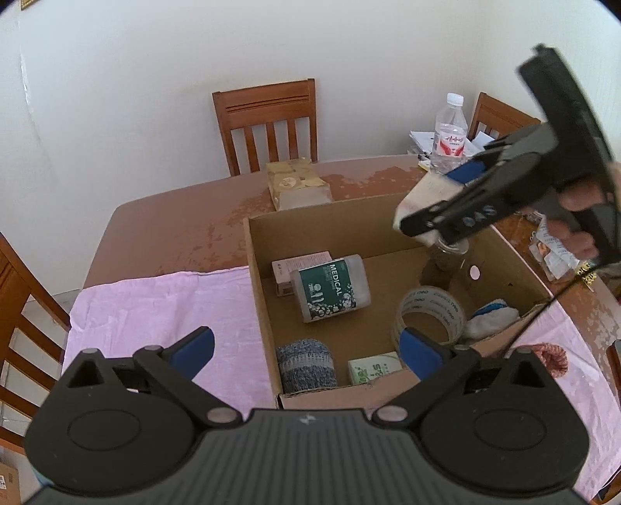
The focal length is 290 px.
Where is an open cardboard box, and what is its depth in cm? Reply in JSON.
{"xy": [260, 295], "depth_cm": 25.6}
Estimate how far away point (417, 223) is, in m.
0.207
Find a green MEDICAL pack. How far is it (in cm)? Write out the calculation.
Position in the image: (330, 289)
Edge pixels: (296, 297), (366, 278)
Span in pixels = sqrt((366 - 296)^2 + (297 - 278)^2) = 73 px
Actual span: about 8.2 cm
Depth = focal length * actual span / span in pixels = 290 * 8.2 / 73 = 32.6 cm
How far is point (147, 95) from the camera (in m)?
0.804
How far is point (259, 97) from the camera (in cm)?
90.8
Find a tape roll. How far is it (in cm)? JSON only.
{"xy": [429, 317], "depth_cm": 33.5}
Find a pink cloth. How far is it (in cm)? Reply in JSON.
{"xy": [163, 311], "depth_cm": 34.9}
